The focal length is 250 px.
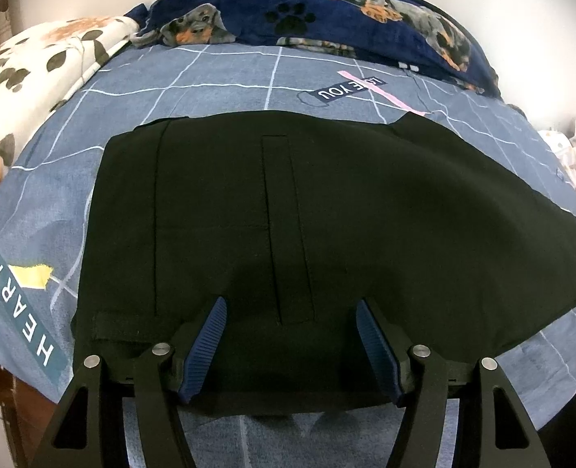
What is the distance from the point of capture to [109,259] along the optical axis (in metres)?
0.109

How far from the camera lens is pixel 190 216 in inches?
4.90

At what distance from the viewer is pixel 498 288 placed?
129 mm

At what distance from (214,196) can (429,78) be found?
1.559 feet

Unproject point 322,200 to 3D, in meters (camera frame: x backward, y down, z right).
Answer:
(-0.140, -0.019, 0.019)

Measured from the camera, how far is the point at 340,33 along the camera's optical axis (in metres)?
0.311

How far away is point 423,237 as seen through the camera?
13.9cm

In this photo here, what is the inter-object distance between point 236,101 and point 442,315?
0.839ft

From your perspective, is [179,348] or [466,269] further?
[466,269]

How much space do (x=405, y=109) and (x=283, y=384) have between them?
12.68 inches

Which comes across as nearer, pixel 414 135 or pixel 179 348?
pixel 179 348

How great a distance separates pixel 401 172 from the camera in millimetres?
160

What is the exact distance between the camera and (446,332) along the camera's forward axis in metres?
0.113

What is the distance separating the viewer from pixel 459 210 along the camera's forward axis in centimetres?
15.1

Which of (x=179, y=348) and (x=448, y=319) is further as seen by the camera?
(x=448, y=319)

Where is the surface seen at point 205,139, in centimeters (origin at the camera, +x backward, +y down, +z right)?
(-14.3, -5.9, -5.1)

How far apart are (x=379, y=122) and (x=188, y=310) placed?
0.822ft

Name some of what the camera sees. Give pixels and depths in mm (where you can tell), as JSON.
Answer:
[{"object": "floral quilt", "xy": [23, 64]}, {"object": "black pants", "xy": [330, 211], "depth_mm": 137}, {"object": "navy dog-print blanket", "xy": [330, 6]}, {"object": "blue grid-print bedsheet", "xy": [216, 76], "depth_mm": 257}]
